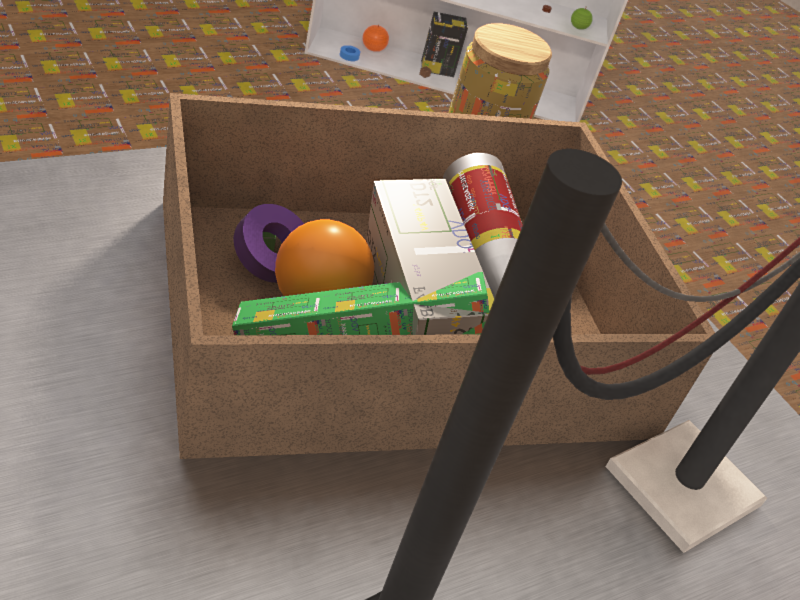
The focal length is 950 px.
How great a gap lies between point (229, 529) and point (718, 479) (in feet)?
1.290

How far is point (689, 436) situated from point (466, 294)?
9.58 inches

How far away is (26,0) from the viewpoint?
2689 mm

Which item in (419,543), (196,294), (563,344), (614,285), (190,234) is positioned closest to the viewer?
(563,344)

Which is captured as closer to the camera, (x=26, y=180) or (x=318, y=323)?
(x=318, y=323)

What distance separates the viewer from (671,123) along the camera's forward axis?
2.989 m

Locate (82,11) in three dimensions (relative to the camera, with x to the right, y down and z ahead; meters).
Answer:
(-0.904, -0.821, 2.712)

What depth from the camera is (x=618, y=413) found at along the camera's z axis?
30.41 inches

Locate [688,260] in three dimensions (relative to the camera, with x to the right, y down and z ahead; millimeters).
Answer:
(744, -102, 2456)

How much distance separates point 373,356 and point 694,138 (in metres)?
2.530

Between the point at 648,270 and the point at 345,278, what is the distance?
0.856ft

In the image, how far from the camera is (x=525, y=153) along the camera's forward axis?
3.089 ft

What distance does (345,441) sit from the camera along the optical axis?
0.720 metres

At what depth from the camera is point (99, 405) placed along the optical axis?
2.333ft

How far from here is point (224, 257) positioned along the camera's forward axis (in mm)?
857

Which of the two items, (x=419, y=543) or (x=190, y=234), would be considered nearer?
(x=419, y=543)

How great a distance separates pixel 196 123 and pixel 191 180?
0.204ft

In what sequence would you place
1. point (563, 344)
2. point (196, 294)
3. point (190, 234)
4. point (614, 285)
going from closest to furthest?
1. point (563, 344)
2. point (196, 294)
3. point (190, 234)
4. point (614, 285)

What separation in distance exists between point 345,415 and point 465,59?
17.39 inches

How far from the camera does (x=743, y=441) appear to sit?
0.833 metres

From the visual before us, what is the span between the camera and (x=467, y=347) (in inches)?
26.54

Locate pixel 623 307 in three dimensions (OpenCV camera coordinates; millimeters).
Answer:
(200, 7, 854)
